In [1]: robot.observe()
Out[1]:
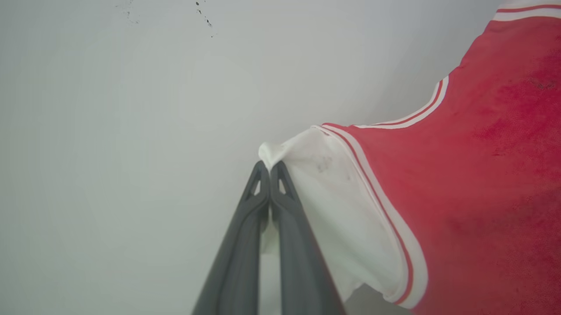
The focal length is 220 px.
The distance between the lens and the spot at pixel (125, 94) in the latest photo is 0.324m.
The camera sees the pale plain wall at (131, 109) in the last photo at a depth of 0.331m.
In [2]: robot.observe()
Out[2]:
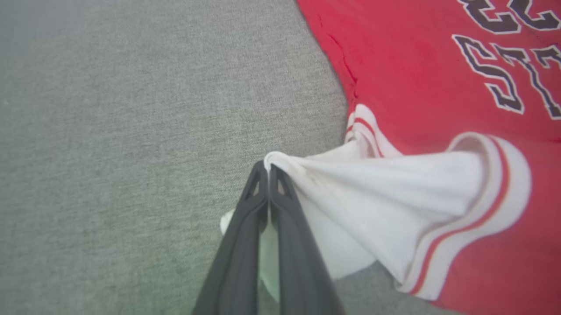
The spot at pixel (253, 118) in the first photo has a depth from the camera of 0.381m.
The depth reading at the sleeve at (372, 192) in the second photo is 0.098m.
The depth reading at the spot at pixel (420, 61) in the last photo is 0.150m.
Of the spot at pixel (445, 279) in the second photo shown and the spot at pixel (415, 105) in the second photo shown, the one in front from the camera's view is the spot at pixel (445, 279) in the second photo shown.
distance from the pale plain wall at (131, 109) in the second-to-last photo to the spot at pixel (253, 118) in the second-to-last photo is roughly 0.194m
